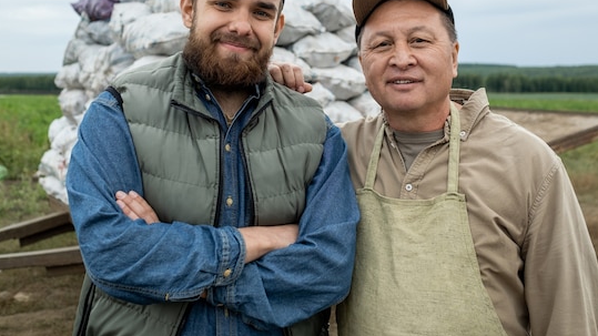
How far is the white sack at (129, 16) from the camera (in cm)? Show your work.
Opposite edges: (111, 37), (148, 6)
Actual size ≈ 36.9 cm
Size in pixels = √((148 − 111)² + (37 − 6)²) = 48 px
Focal length ≈ 590 px
Distance from the camera = focal length × actual size ÷ size in pixels = 590 × 36.9 ÷ 48 = 453.6 cm
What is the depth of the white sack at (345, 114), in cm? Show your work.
Opposite edges: (323, 108), (362, 116)
Actual size ≈ 28.4 cm
Size in pixels = √((362 − 323)² + (116 − 108)²) = 40 px
Distance from the camera = focal length × actual size ÷ size in pixels = 590 × 28.4 ÷ 40 = 418.9 cm
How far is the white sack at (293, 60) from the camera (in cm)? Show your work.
Opposite edges: (271, 56), (312, 73)
Actual size ≈ 31.0 cm
Size in pixels = √((312 − 271)² + (73 − 56)²) = 44 px
Distance from the camera = focal length × actual size ÷ size in pixels = 590 × 31.0 ÷ 44 = 415.7 cm
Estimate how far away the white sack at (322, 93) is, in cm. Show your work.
Opposite edges: (311, 85), (334, 101)
Actual size ≈ 19.2 cm
Size in pixels = √((334 − 311)² + (101 − 85)²) = 28 px
Distance from the camera = focal length × actual size ÷ size in pixels = 590 × 19.2 ÷ 28 = 404.6 cm
